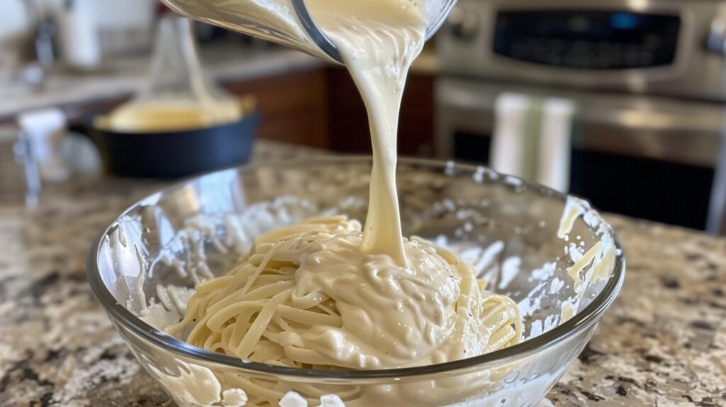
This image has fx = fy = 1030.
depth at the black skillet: 1.52 m
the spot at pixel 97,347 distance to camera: 1.19 m
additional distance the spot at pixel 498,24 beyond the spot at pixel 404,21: 1.19 m
